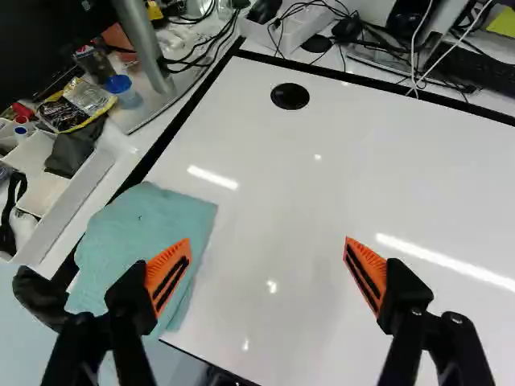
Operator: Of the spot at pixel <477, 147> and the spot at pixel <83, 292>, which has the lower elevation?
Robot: the spot at pixel <477, 147>
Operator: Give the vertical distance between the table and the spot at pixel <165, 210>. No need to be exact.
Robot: approx. 2 centimeters
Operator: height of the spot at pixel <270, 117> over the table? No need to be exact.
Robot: approx. 0 centimeters
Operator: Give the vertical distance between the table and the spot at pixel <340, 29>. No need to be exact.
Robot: approx. 3 centimeters
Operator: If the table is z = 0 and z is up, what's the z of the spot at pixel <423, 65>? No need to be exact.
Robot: approx. 3 centimeters
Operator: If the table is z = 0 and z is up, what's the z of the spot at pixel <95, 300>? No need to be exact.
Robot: approx. 2 centimeters
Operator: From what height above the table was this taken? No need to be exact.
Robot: approx. 29 centimeters
